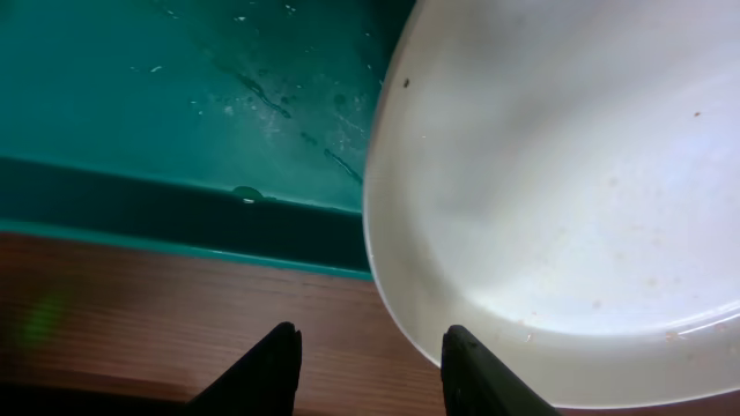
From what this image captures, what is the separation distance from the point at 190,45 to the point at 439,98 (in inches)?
2.44

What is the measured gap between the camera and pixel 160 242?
0.111m

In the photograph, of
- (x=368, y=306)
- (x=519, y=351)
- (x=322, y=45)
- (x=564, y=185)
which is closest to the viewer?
(x=322, y=45)

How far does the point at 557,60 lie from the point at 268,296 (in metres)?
0.133

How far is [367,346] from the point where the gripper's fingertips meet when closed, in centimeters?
9.5

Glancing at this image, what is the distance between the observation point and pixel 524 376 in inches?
5.37

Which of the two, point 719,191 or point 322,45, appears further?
point 719,191

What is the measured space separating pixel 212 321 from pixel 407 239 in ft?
0.358

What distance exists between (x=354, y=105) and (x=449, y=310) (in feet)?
0.238

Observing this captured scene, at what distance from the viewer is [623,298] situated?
141mm

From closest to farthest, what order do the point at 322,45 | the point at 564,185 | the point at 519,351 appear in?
the point at 322,45, the point at 564,185, the point at 519,351

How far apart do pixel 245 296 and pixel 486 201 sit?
10.5 centimetres

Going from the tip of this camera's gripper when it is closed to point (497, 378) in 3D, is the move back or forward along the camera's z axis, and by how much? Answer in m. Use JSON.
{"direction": "back", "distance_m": 0.029}

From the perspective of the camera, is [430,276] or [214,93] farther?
[430,276]

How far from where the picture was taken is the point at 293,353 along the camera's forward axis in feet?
0.292

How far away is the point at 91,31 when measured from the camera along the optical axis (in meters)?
0.087

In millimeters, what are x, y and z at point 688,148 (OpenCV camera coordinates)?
(94, -18, 110)

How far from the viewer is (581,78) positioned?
95 millimetres

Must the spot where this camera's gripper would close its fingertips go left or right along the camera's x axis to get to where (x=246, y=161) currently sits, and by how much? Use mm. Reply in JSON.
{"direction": "left", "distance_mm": 36}

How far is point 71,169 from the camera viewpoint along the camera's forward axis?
0.361 ft

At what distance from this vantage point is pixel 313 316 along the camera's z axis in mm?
167

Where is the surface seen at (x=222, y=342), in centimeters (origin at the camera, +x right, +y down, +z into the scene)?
(-7.2, 6.4, 17.9)

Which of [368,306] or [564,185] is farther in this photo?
[368,306]

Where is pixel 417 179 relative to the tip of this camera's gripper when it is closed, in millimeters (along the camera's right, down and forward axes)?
(13, -42, 7)

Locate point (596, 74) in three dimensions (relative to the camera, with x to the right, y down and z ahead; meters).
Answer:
(0.057, -0.034, 0.094)

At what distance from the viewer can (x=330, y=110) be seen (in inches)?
4.02

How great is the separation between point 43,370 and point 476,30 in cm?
25.0
